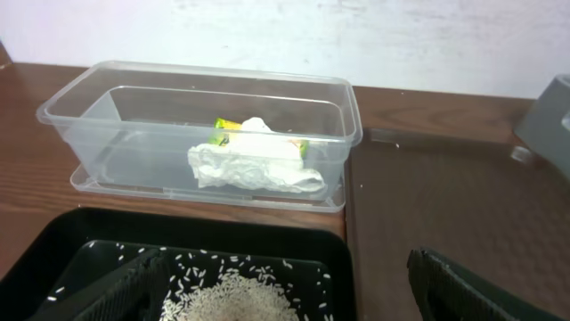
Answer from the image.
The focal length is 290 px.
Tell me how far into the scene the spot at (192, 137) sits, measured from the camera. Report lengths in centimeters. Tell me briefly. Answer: In camera coordinates, the spot at (192, 137) has a depth of 28.3 centimeters.
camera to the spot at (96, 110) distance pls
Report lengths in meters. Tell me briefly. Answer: Measured from the camera, the spot at (96, 110) is 0.354 meters away.
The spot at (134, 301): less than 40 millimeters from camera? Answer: no
